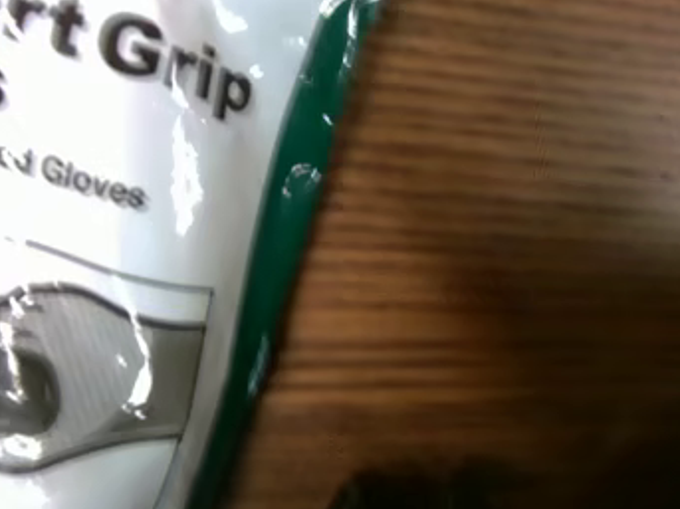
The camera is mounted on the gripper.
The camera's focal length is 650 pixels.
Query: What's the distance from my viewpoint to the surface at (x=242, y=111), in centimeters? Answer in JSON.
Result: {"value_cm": 7.1}
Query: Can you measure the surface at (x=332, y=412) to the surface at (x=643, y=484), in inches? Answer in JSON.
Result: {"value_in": 2.3}
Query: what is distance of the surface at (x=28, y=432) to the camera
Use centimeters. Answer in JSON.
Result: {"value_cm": 7.3}
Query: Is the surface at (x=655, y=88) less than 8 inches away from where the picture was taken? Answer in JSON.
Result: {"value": true}
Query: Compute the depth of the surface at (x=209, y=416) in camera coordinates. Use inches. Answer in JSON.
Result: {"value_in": 3.1}
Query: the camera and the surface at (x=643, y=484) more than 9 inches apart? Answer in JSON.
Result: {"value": false}
